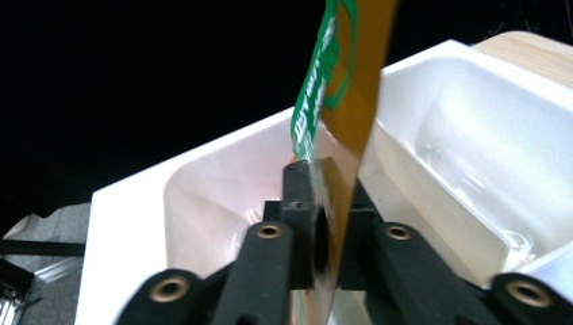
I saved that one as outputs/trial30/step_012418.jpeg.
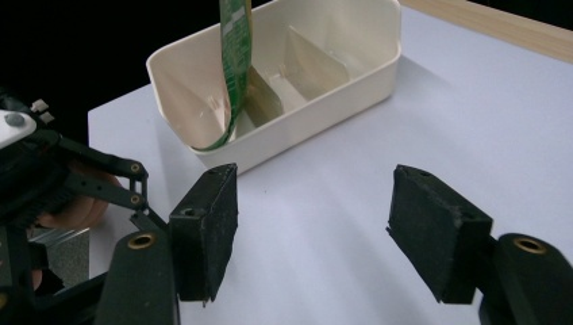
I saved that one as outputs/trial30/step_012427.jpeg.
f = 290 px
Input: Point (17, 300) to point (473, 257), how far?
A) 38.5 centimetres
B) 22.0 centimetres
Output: B
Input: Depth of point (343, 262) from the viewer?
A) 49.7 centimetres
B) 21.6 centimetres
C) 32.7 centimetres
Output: B
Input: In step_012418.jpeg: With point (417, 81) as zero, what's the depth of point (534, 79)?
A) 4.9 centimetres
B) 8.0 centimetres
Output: B
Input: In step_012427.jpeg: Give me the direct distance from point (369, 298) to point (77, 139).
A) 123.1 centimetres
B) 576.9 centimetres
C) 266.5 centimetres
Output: A
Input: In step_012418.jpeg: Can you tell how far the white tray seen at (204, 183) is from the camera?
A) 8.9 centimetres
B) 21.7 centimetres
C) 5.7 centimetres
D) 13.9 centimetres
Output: B
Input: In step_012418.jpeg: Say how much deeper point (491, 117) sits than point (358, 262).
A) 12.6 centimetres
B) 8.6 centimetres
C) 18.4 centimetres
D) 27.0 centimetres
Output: A
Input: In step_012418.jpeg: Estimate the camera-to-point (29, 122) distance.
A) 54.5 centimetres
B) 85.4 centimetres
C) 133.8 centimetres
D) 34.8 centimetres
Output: B
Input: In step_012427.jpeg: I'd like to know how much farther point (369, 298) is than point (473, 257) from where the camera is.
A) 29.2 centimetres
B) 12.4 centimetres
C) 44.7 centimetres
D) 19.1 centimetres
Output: B
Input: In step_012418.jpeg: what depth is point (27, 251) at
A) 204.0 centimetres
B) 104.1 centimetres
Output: B
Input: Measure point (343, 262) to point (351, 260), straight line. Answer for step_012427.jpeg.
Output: 0.6 centimetres
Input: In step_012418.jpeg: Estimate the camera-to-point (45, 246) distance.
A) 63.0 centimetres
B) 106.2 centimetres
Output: B
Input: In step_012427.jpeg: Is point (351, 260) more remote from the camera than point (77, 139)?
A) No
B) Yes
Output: A
